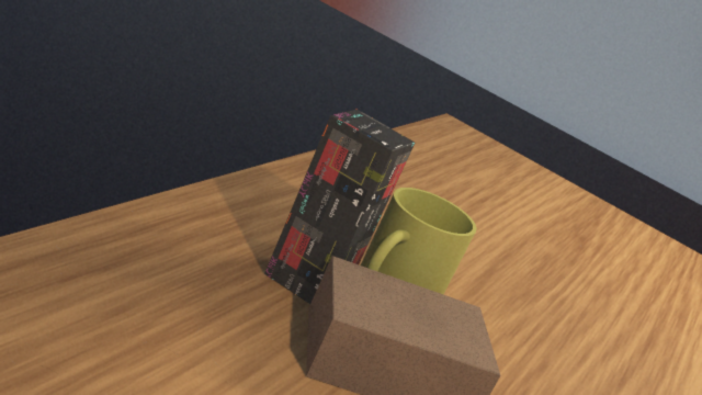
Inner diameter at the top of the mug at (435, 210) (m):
0.073 meters
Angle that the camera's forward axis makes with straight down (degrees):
68°
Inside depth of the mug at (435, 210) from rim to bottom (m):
0.089 meters
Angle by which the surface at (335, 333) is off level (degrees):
90°
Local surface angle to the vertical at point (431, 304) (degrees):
90°
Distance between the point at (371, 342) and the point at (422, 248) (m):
0.136 meters
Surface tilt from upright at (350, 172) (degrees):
0°
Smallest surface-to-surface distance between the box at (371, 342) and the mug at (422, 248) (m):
0.004 meters
